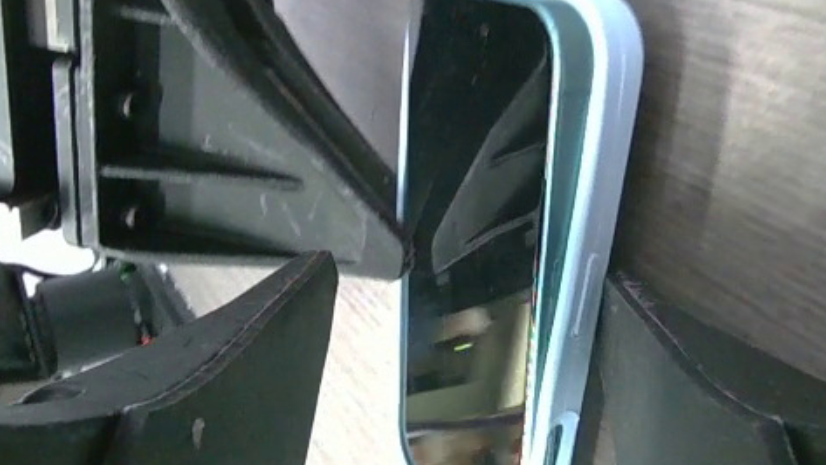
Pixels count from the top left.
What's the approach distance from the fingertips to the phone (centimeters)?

Something like 3.2 centimetres.

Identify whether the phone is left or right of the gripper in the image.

Right!

